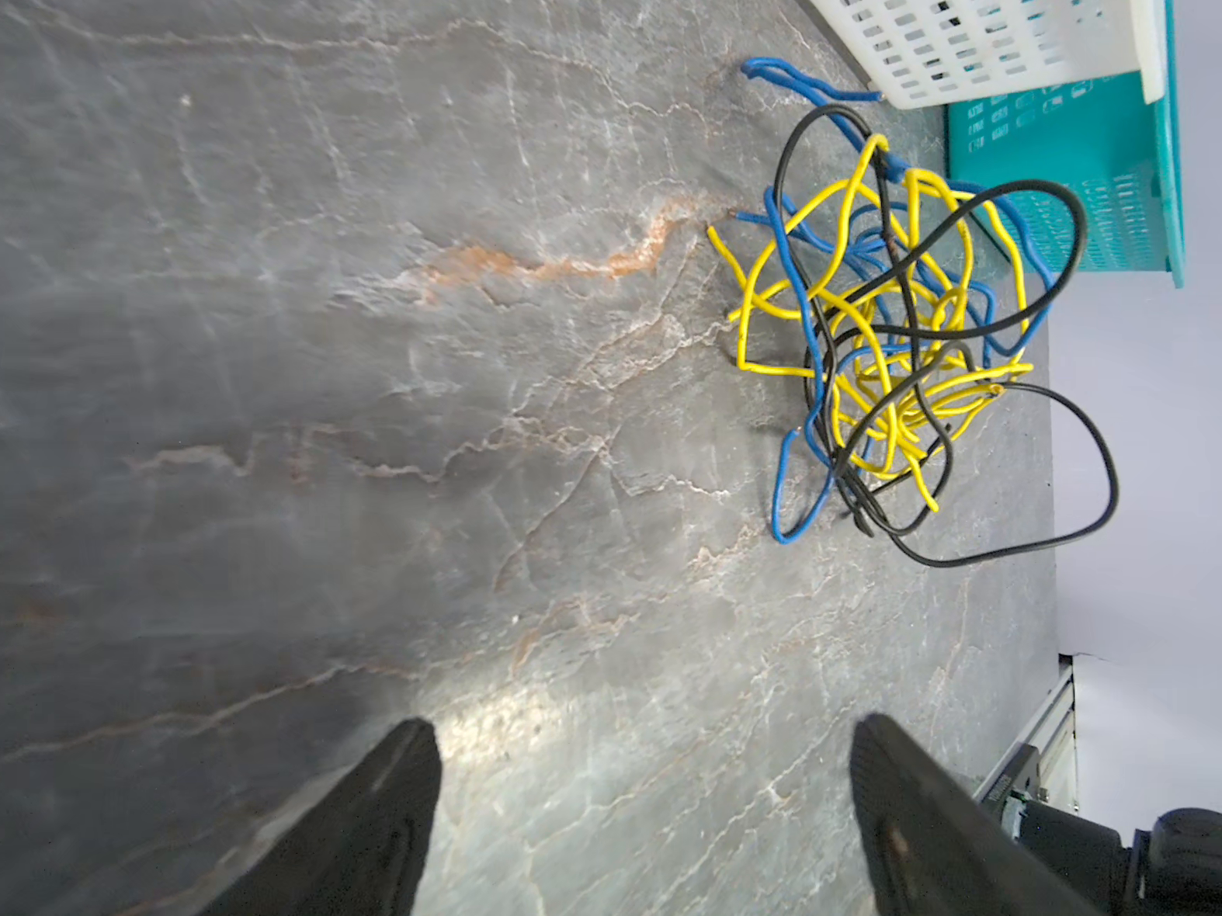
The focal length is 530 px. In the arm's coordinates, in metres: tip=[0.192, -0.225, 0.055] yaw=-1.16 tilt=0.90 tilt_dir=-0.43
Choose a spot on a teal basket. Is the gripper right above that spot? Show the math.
Teal basket: at (1078, 134)
Where the gripper would land: (505, 692)
Offset right in the image ≈ 0.296 m
Offset up in the image ≈ 0.230 m
Image right, in the arm's axes = (cos(yaw), sin(yaw)) = (cos(-1.16), sin(-1.16)) = (0.399, -0.917)
Image up, in the arm's axes = (-sin(yaw), cos(yaw)) = (0.917, 0.399)
Move = offset right × image right + offset up × image up = 0.296 × (0.399, -0.917) + 0.230 × (0.917, 0.399) = (0.329, -0.180) m
New position = tip + move = (0.192, -0.225) + (0.329, -0.180) = (0.521, -0.405) m
Distance to move = √(0.329² + (-0.180)²) = 0.375 m
Lined up (within 0.02 m)? 0.375 ≥ 0.02, so no
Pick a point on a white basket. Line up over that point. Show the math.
White basket: at (939, 46)
Where the gripper would land: (505, 692)
Offset right in the image ≈ 0.175 m
Offset up in the image ≈ 0.227 m
Image right, in the arm's axes = (cos(yaw), sin(yaw)) = (cos(-1.16), sin(-1.16)) = (0.399, -0.917)
Image up, in the arm's axes = (-sin(yaw), cos(yaw)) = (0.917, 0.399)
Move = offset right × image right + offset up × image up = 0.175 × (0.399, -0.917) + 0.227 × (0.917, 0.399) = (0.278, -0.070) m
New position = tip + move = (0.192, -0.225) + (0.278, -0.070) = (0.470, -0.295) m
Distance to move = √(0.278² + (-0.070)²) = 0.287 m
Already lined up (within 0.02 m)? 0.287 ≥ 0.02, so no
